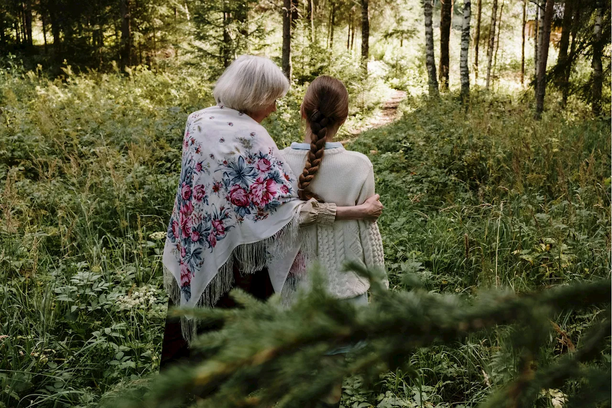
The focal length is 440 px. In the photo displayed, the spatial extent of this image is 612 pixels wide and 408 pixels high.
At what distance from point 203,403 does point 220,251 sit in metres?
1.82

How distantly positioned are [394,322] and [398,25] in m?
25.7

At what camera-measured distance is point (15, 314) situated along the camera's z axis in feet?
9.71

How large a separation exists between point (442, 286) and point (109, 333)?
258cm

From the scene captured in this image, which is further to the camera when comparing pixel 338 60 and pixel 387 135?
pixel 338 60

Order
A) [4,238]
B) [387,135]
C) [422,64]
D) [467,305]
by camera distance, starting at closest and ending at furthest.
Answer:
[467,305], [4,238], [387,135], [422,64]

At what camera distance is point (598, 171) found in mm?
4770

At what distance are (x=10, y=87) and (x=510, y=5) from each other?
28.4 m

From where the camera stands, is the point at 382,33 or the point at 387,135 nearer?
the point at 387,135

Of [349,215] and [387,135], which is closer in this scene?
[349,215]

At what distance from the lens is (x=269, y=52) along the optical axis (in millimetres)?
16422

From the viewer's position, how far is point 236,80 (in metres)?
2.38

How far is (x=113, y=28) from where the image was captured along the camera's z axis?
1958 cm

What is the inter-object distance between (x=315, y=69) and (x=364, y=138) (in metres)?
5.83

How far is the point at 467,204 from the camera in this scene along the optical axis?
16.5 feet

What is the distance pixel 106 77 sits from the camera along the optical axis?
13.3 m

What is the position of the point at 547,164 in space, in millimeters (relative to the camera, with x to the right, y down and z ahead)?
(2815, -462, 5152)

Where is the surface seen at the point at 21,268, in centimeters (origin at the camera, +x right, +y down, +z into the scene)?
(-225, 51, 350)

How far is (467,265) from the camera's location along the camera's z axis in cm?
362

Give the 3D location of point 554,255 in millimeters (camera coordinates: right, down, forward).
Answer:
(1921, 399, 3414)

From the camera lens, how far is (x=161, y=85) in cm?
1345

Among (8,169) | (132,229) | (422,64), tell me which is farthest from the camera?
(422,64)

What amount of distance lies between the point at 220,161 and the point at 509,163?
4.40 meters
